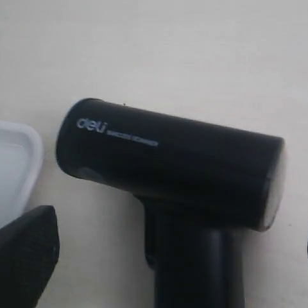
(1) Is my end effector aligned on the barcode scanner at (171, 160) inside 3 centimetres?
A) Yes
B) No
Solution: A) Yes
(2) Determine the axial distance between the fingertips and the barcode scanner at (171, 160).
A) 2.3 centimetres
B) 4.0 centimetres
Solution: A) 2.3 centimetres
